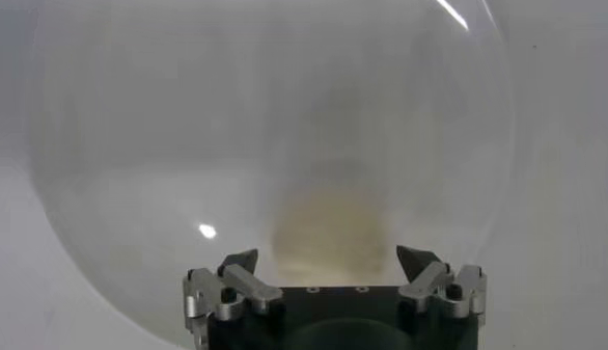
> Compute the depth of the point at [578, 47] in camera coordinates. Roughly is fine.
26 centimeters.
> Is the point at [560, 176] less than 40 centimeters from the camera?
Yes.
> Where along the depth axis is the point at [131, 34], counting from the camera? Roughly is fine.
21 centimeters.
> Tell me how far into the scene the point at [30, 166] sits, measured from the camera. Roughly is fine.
21 centimeters.
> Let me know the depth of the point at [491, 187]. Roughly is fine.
25 centimeters.
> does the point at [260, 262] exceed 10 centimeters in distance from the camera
Yes.
